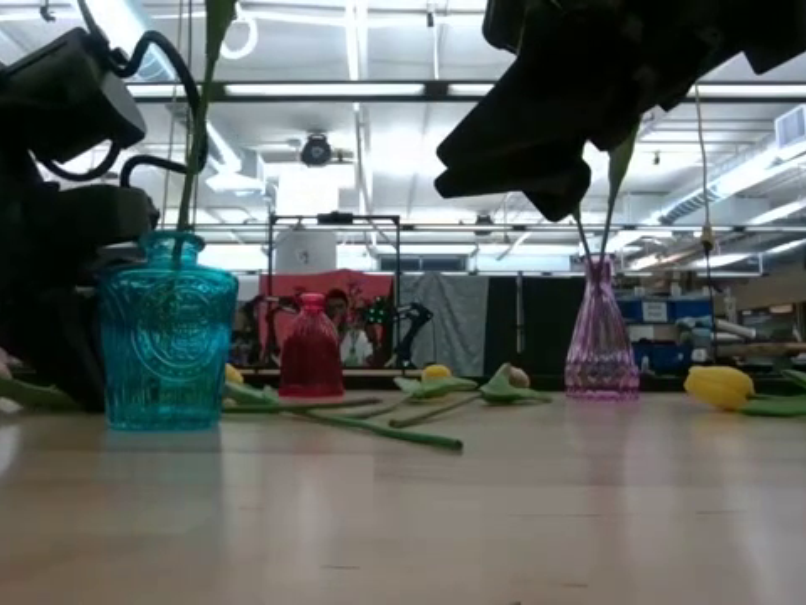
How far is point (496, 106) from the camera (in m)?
0.256
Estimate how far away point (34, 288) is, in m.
0.319
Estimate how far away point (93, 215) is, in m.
0.321
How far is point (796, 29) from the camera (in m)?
0.288
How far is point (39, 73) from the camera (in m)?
0.330
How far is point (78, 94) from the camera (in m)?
0.330
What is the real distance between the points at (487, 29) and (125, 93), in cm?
24.0
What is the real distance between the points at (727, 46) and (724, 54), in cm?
0.5
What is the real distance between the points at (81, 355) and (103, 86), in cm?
16.6
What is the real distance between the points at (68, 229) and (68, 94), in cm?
8.2
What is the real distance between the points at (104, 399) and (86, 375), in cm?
2.1
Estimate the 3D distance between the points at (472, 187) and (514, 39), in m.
0.102
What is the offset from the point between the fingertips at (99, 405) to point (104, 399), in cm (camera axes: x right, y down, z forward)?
0.3, -0.4, 0.0
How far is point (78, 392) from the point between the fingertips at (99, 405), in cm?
1.6
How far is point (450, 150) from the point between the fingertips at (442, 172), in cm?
1.9
